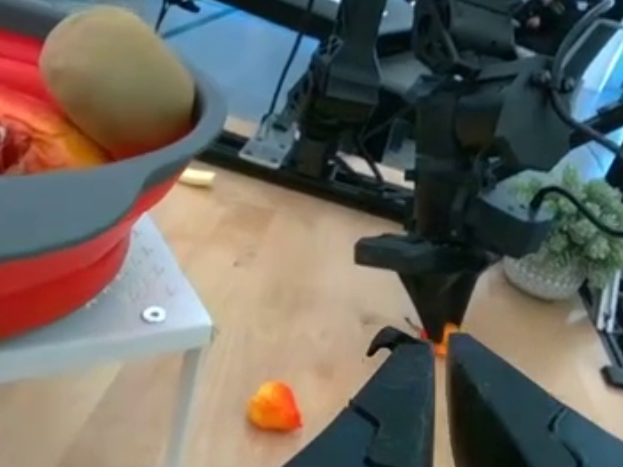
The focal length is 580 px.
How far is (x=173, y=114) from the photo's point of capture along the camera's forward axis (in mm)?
230

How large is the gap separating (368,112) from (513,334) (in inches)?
11.71

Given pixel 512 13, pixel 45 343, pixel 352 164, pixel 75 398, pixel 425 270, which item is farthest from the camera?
pixel 352 164

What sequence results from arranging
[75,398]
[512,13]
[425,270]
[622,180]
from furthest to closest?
[622,180] → [512,13] → [425,270] → [75,398]

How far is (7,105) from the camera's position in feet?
0.780

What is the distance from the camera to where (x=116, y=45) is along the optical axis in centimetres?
22.8

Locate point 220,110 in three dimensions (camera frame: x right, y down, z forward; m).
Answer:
(-0.034, -0.047, 0.228)

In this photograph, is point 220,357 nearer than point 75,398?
No

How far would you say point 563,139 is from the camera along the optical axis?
0.385m

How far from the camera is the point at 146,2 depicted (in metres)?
4.696

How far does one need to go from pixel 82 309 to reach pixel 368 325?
0.311 metres

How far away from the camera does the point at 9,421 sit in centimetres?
34.3

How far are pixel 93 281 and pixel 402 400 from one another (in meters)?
0.173

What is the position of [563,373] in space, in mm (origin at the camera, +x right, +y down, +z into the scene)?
(237, 132, 512)

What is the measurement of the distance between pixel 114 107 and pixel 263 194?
0.454 metres

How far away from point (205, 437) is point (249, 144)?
440 millimetres

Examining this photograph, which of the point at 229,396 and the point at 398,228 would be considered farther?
the point at 398,228

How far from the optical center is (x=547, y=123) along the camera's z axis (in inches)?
14.89

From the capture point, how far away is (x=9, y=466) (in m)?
0.319

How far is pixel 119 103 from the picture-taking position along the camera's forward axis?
0.731 feet

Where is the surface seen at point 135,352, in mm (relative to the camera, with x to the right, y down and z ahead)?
(-67, 47, 232)

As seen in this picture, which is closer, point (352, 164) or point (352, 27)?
point (352, 27)

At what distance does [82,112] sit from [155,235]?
8.1 cm
